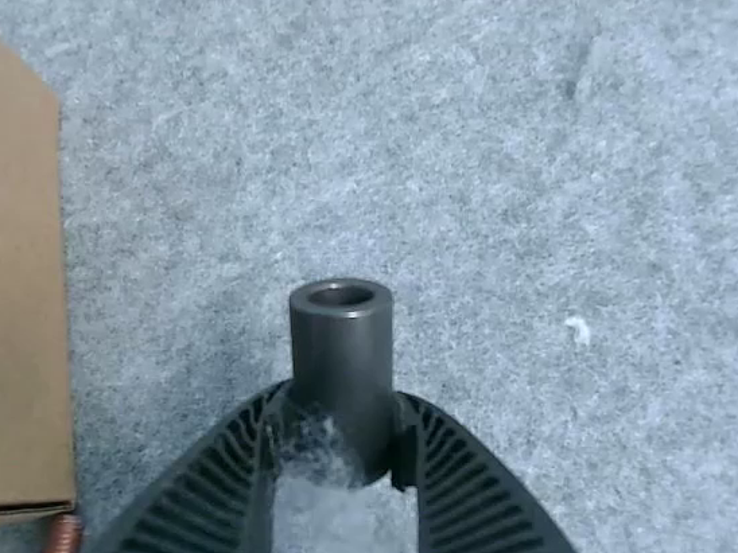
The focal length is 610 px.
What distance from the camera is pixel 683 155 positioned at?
190mm

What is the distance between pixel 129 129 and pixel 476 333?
14.2cm

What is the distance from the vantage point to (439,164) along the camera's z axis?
0.658 ft

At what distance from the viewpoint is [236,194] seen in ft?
0.678

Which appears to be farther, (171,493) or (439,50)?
(439,50)

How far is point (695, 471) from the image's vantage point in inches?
6.37

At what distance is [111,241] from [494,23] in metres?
0.152

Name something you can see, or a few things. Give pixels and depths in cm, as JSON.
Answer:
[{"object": "dark sleeve", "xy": [340, 346], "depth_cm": 10.7}, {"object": "box wall", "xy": [3, 314], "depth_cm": 16.9}]

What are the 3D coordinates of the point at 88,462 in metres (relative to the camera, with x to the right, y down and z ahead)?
(-0.085, 0.056, 0.185)

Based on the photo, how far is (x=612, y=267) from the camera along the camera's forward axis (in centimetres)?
18.2

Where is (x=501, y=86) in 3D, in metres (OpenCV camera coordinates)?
(0.045, -0.064, 0.206)

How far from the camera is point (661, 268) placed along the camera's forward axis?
180 mm

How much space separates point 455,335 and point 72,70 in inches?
6.88

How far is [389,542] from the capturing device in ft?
0.546

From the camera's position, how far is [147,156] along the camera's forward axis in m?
0.216

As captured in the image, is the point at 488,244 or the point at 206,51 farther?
the point at 206,51

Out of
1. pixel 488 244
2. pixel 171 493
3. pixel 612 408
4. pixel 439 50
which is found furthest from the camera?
pixel 439 50

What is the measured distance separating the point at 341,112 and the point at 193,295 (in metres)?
0.080
